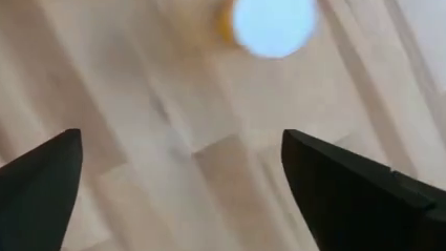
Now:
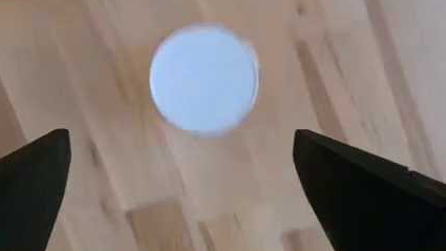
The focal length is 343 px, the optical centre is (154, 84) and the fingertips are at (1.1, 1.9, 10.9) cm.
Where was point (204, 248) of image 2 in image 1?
[261, 172]
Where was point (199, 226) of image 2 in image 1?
[256, 155]
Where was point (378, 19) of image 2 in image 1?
out of view
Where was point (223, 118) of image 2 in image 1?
[289, 45]
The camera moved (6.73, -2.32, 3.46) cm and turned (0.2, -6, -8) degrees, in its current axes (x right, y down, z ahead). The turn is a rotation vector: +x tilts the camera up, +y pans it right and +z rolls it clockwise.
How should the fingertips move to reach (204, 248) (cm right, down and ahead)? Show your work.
Same point in image 1: (261, 172)
Lens distortion: small
Corrected for the turn = (261, 172) rotated by (-0.2, 6, 8) degrees = (288, 194)
Parallax in x = 288 - 204 = 84 px
Pixels from centre = 288 - 154 = 134 px
Depth = (focal length · move right - pixels from centre · move ahead) / parallax = (343 · 6.73 - 134 · 3.46) / 84 = (2308.39 - 463.64) / 84 = 1844.75 / 84 = 22.0 cm
Right of the camera = (x - centre x) · depth / focal length = (204 - 154) · 22.0 / 343 = 3.2 cm
Down from the camera = (y - centre y) · depth / focal length = (248 - 84) · 22.0 / 343 = 10.5 cm
From the fingertips = (right, down, depth) - fingertips = (3.2, 10.5, 22.0) - (1.1, 1.9, 10.9) = (2.1, 8.6, 11.1) cm
If I closed now, would that point be between the fingertips? no
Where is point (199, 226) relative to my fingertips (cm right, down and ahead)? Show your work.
Same point in image 1: (256, 155)
Lens distortion: small
Corrected for the turn = (256, 155) rotated by (-0.2, 6, 8) degrees = (285, 175)
Parallax in x = 285 - 199 = 86 px
Pixels from centre = 285 - 154 = 131 px
Depth = (focal length · move right - pixels from centre · move ahead) / parallax = (343 · 6.73 - 131 · 3.46) / 86 = (2308.39 - 453.26) / 86 = 1855.13 / 86 = 21.6 cm
Right of the camera = (x - centre x) · depth / focal length = (199 - 154) · 21.6 / 343 = 2.8 cm
Down from the camera = (y - centre y) · depth / focal length = (226 - 84) · 21.6 / 343 = 8.9 cm
From the fingertips = (right, down, depth) - fingertips = (2.8, 8.9, 21.6) - (1.1, 1.9, 10.9) = (1.7, 7.0, 10.7) cm
If I closed now, would that point be between the fingertips? no
